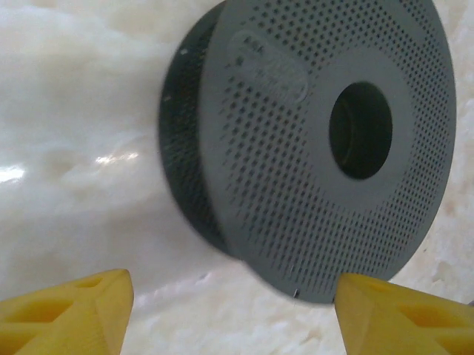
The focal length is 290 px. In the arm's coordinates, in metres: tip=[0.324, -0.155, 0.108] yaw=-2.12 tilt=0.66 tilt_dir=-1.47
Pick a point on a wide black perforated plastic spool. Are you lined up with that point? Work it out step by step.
Wide black perforated plastic spool: pixel (326, 101)
Going straight down, the gripper lands at: (150, 226)
Gap right in the picture ≈ 0.068 m
Gap up in the picture ≈ 0.070 m
Picture right, in the arm's axes = (cos(yaw), sin(yaw)) = (cos(-2.12), sin(-2.12)) = (-0.522, -0.853)
Picture up, in the arm's axes = (-sin(yaw), cos(yaw)) = (0.853, -0.522)
Move = gap right · picture right + gap up · picture up = 0.068 · (-0.522, -0.853) + 0.070 · (0.853, -0.522) = (0.024, -0.095) m
Target = tip + move = (0.324, -0.155) + (0.024, -0.095) = (0.348, -0.250) m
Distance to move = √(0.024² + (-0.095)²) = 0.098 m
Lined up (within 0.02 m)? 0.098 ≥ 0.02, so no
